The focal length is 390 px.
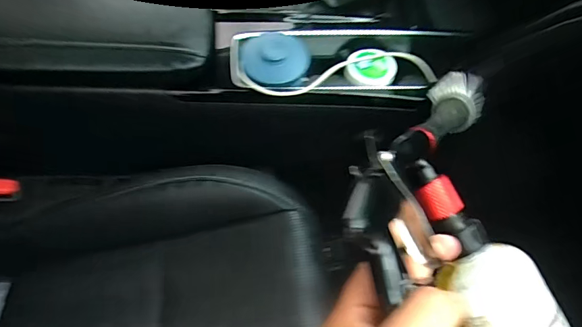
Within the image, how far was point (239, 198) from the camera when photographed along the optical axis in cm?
45.8

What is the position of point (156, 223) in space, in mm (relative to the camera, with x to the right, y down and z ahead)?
(-162, 72, 477)

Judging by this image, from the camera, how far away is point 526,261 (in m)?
0.283

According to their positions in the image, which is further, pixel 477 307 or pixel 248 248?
pixel 248 248

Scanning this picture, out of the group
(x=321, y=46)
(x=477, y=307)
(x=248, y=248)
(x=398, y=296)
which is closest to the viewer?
(x=398, y=296)

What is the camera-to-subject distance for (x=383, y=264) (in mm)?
209

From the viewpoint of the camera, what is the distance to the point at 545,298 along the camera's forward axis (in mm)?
274

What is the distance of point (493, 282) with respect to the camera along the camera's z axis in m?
0.273

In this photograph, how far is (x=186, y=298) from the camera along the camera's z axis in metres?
0.443

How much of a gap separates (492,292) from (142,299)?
14.60 inches

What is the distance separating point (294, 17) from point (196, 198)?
10.46 inches

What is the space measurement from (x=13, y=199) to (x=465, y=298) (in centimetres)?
52.0

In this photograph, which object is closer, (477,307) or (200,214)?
(477,307)

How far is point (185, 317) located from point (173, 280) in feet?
0.155

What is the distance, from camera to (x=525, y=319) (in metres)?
0.263

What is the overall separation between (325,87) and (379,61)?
7.9 centimetres

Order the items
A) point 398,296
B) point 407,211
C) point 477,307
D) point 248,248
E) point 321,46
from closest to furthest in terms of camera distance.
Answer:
point 398,296, point 407,211, point 477,307, point 248,248, point 321,46

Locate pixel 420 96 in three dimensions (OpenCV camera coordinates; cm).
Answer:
(14.6, -7.6, 44.4)

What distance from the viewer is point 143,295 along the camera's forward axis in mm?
462

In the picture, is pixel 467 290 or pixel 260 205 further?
pixel 260 205

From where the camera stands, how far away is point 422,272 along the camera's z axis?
0.249 m

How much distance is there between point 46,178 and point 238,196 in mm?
286

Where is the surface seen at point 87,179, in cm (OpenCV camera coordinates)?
(-28.7, 2.2, 55.5)
